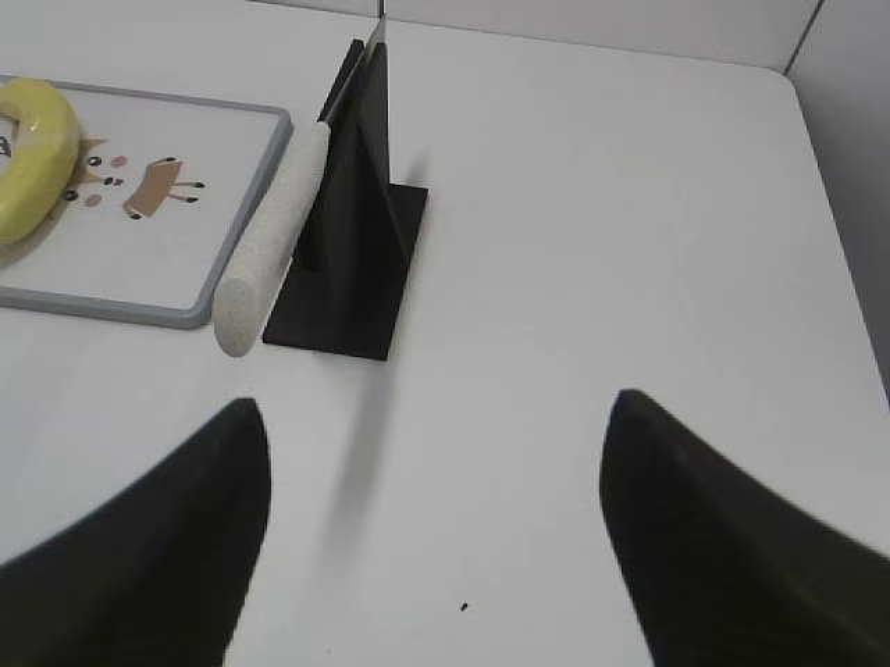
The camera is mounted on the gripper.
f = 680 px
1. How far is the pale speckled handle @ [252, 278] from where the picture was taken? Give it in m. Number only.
0.258
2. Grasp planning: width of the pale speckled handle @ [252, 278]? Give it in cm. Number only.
2.0
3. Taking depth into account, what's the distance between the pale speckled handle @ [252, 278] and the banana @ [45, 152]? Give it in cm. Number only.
30.1
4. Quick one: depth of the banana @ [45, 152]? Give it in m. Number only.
0.465
